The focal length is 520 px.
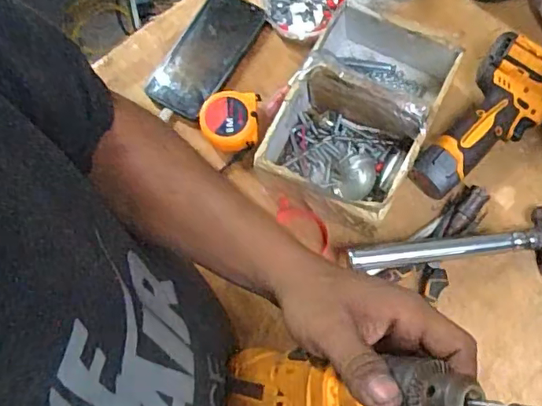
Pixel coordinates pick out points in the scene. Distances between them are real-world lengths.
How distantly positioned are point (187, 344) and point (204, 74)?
36.6cm

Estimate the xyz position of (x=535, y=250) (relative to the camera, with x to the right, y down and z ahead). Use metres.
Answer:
(0.288, 0.052, 0.546)

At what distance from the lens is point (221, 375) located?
0.41 metres

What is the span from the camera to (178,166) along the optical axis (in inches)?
15.34

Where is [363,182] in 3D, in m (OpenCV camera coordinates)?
(0.101, -0.022, 0.561)

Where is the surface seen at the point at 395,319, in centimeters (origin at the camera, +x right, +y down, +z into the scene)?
(7.1, 6.7, 29.4)

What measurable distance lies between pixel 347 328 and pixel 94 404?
0.14 m

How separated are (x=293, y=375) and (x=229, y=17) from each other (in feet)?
1.53

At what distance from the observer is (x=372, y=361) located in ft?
0.89

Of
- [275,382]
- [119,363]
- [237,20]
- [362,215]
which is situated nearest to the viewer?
[119,363]

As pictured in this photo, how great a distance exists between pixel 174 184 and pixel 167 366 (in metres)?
0.13

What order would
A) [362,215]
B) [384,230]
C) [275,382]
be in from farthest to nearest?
[384,230], [362,215], [275,382]

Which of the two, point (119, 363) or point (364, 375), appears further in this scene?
point (119, 363)

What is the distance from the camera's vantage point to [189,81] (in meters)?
0.64

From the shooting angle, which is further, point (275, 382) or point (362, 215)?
point (362, 215)

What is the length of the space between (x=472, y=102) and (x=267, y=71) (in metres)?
0.25

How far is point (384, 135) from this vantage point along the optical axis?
1.916 ft

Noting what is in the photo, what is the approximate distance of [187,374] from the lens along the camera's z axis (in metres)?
0.36

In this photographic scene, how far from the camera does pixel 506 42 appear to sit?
551 millimetres

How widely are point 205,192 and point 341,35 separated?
1.124 feet

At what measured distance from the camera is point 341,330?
280 mm

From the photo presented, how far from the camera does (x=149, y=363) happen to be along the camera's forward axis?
321mm

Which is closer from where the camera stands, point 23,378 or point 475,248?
point 23,378
